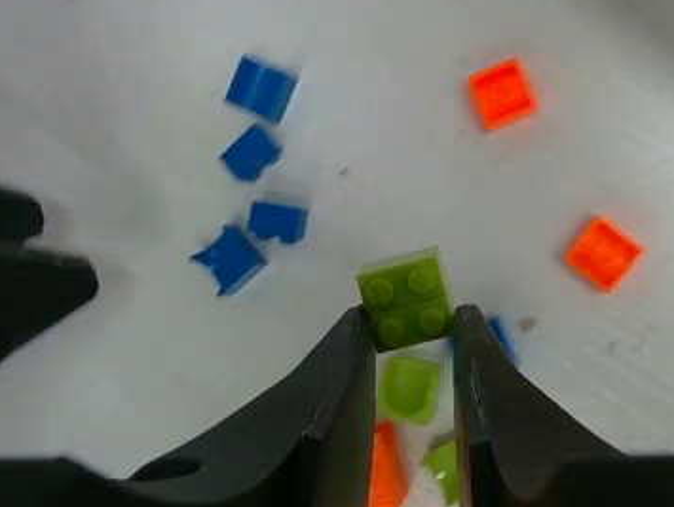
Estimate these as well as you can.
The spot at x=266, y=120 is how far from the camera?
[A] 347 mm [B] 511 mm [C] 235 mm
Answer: [C]
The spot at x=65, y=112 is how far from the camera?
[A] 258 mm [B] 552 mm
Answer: [A]
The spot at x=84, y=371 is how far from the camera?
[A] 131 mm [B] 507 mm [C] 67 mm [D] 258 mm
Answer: [D]
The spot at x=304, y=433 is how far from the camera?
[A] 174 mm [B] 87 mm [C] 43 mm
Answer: [B]
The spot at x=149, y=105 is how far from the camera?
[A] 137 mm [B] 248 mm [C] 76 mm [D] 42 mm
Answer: [B]
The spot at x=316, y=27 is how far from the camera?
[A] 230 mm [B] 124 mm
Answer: [A]
